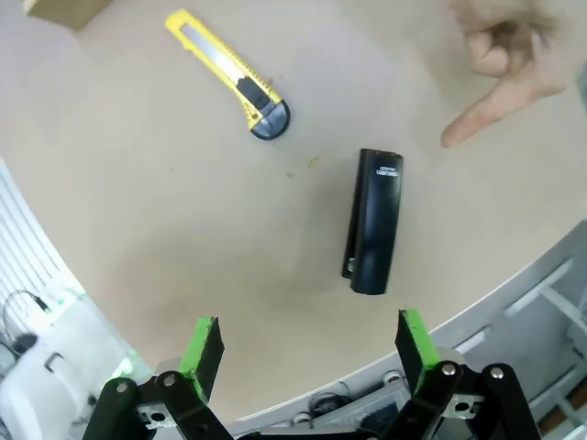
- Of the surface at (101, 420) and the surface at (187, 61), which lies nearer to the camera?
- the surface at (101, 420)
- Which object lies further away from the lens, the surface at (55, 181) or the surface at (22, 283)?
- the surface at (22, 283)
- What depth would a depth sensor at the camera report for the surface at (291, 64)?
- roughly 26 cm
